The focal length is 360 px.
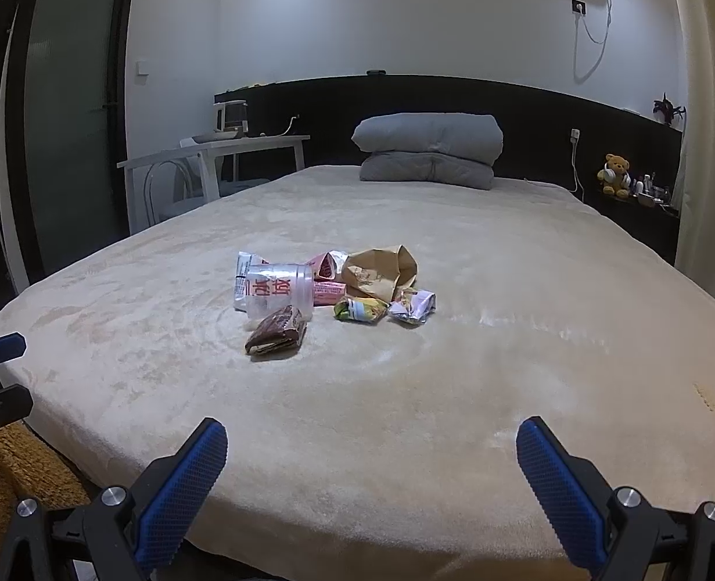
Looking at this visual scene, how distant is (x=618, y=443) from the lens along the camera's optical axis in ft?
0.729

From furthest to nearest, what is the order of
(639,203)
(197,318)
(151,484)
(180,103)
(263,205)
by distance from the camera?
(180,103) → (639,203) → (263,205) → (197,318) → (151,484)

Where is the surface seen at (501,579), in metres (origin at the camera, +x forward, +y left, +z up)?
(0.190, -0.111, -0.220)

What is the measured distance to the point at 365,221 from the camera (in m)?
0.801

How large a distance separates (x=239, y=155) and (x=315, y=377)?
229.6 centimetres

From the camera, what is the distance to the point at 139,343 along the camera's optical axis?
36.8 centimetres

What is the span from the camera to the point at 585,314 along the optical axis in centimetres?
40.7

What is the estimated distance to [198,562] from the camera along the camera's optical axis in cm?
50.3

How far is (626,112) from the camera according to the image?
1.491m

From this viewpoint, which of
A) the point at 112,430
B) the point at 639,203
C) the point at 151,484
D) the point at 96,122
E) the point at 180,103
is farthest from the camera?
the point at 180,103

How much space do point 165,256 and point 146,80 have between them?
157.9cm

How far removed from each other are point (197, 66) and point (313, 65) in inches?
30.29

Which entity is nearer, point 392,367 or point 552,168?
point 392,367

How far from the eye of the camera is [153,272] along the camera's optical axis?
1.848 ft

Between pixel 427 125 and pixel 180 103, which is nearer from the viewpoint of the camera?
pixel 427 125

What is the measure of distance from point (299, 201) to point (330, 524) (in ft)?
3.291

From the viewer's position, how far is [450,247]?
62.8 cm

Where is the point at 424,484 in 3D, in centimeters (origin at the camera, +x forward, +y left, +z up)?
(22.6, -4.8, -13.9)

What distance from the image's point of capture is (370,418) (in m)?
0.275

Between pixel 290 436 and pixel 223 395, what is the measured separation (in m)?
0.081

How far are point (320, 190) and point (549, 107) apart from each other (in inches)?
56.81

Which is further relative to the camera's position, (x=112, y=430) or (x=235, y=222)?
(x=235, y=222)

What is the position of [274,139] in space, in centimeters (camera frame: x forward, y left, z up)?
(170.6, 43.0, 78.8)
